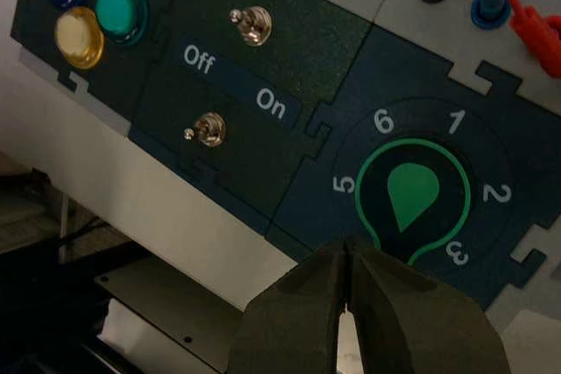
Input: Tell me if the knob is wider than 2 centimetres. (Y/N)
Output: Y.
